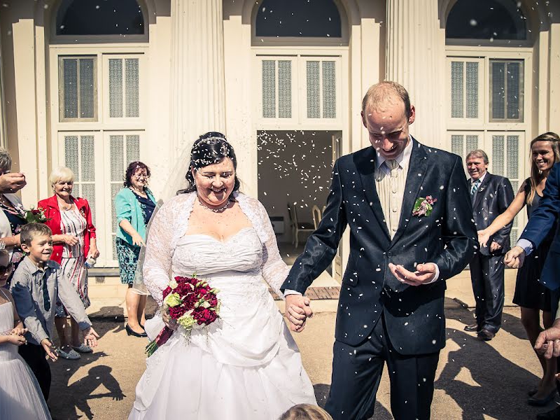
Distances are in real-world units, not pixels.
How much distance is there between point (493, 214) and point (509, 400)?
7.95 feet

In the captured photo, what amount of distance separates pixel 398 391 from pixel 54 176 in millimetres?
4451

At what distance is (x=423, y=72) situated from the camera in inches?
341

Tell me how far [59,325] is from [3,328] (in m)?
2.33

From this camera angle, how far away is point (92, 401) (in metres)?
4.49

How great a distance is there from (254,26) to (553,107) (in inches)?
215

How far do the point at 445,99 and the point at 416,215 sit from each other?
7.72 metres

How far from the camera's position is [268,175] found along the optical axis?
772 inches

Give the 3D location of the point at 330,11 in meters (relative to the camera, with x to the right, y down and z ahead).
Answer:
(0.90, -3.52, 9.70)

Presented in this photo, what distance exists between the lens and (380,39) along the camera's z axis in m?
9.38

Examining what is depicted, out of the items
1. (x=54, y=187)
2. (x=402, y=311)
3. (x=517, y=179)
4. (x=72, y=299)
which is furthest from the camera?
(x=517, y=179)

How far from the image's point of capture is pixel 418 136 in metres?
8.69

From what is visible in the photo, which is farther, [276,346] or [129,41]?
[129,41]

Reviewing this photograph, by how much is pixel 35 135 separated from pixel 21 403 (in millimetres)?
6762

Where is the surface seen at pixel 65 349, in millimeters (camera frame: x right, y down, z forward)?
(-2252, 1465, 5682)

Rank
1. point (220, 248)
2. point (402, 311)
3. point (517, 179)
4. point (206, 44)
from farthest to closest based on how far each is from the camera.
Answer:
point (517, 179) → point (206, 44) → point (220, 248) → point (402, 311)

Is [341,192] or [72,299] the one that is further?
[72,299]

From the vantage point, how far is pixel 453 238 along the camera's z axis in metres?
2.82

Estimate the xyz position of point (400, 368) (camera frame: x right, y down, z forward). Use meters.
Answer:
(0.61, 0.81, 2.78)

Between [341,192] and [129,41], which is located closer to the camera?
[341,192]

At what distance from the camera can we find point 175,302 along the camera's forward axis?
9.95 ft

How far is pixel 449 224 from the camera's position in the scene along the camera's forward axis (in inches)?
110

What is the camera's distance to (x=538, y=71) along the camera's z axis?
9.82m
